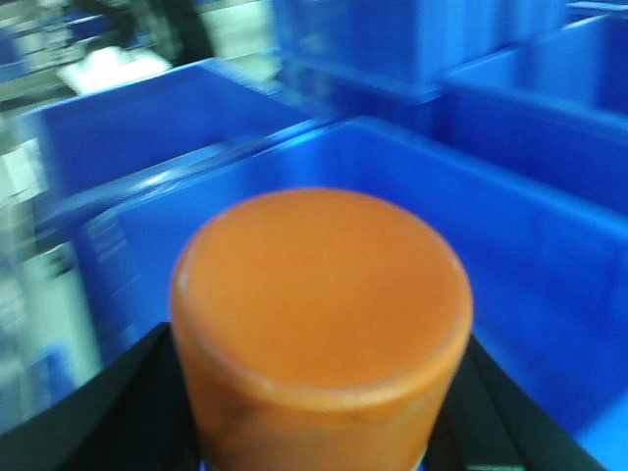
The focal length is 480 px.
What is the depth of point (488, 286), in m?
0.469
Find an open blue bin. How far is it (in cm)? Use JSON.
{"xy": [530, 255], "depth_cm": 41.7}
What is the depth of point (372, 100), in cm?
73.5
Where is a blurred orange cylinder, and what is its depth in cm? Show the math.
Position in the image: (319, 294)
Endpoints: (173, 330), (470, 330)
Size in pixels = 470 - 173 = 297 px
True size ≈ 4.7 cm
Distance from the camera = focal length · true size / size in pixels = 480 · 4.7 / 297 = 7.6 cm
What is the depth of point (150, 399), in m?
0.085
